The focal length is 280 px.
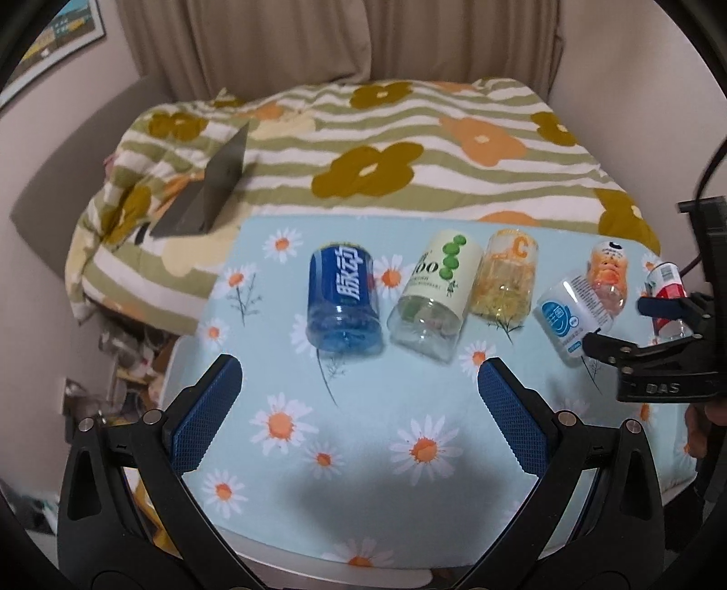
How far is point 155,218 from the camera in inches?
27.96

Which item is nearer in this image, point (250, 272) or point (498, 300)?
point (498, 300)

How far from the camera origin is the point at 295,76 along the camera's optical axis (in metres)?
1.120

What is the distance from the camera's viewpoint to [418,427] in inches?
8.69

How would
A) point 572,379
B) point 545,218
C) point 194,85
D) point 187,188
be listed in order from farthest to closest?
1. point 194,85
2. point 187,188
3. point 545,218
4. point 572,379

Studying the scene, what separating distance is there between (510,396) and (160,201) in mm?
1037

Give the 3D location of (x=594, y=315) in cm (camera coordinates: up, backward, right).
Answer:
(-3.7, -19.6, 22.1)

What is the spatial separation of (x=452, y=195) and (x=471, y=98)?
0.729 m

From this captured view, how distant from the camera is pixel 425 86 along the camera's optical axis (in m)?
0.950

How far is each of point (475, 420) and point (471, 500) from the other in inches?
3.15

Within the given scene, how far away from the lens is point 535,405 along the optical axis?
0.072m

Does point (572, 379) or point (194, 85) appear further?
point (194, 85)

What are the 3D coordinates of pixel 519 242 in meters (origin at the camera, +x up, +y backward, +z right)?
(0.035, -0.247, 0.157)

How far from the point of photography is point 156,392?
0.658 metres

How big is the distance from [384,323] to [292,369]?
10.3 centimetres

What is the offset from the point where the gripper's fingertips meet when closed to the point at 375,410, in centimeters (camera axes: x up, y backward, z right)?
(-8.6, -10.3, 1.2)

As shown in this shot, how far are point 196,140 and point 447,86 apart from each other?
1.105 metres

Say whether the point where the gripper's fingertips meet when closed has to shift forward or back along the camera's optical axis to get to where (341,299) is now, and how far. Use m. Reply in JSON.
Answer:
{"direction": "forward", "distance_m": 0.098}

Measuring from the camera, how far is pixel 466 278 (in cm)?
23.5

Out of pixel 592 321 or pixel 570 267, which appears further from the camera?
pixel 570 267

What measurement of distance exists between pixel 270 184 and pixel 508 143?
75.9cm

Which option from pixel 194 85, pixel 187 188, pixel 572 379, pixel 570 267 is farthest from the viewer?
pixel 194 85

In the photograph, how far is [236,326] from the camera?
29.0 cm

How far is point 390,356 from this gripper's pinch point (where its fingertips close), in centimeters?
13.9

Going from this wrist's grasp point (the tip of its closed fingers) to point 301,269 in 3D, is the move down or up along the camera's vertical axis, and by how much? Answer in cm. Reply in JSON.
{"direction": "up", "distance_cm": 4.4}

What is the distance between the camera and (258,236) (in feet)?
1.184

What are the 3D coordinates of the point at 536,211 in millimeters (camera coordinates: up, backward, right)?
(139, -495, 366)
